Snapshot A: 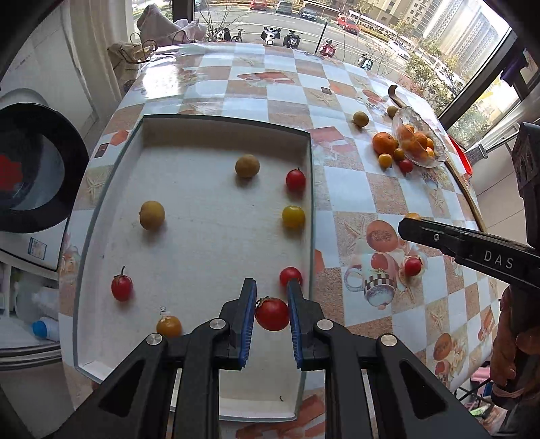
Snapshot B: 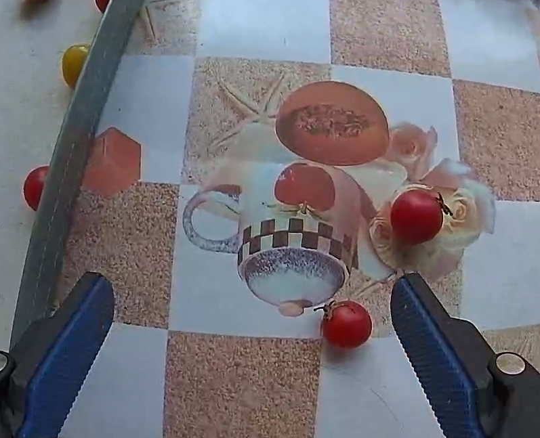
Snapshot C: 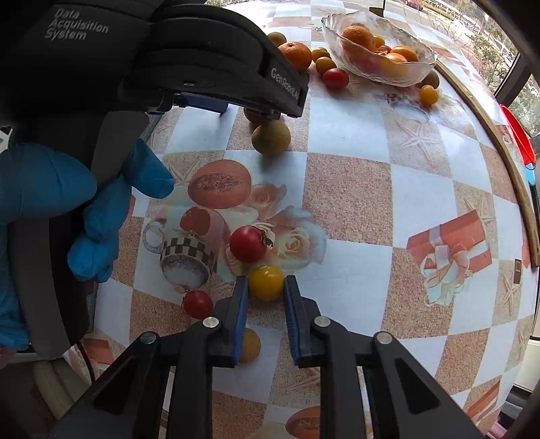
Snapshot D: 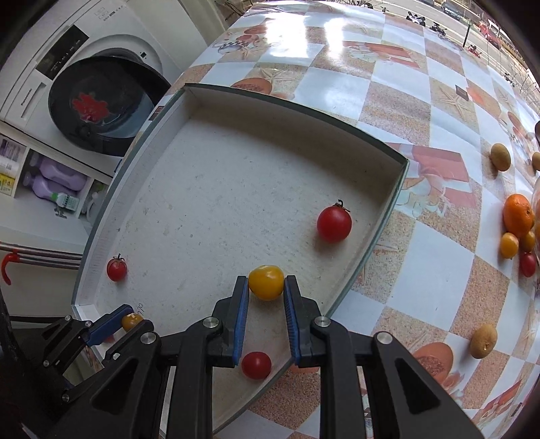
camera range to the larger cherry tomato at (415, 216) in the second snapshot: 16cm
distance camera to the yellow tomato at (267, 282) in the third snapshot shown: 12cm
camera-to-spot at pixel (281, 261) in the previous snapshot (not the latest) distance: 13cm
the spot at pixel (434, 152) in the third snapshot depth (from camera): 13cm
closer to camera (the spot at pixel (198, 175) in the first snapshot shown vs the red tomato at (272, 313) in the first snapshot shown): The red tomato at (272, 313) in the first snapshot shown
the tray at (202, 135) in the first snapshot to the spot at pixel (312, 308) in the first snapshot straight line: 23cm
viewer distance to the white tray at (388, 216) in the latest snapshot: 9cm
